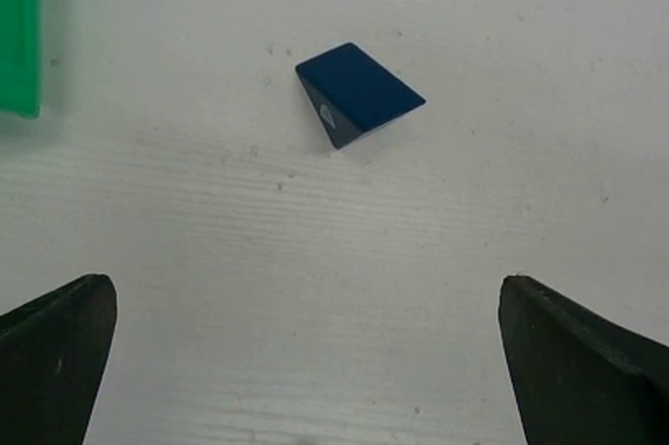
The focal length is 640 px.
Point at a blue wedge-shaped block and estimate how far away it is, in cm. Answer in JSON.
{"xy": [355, 96], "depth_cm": 25.7}
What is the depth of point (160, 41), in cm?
26.5
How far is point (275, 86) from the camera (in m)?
0.28
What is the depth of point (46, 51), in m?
0.25
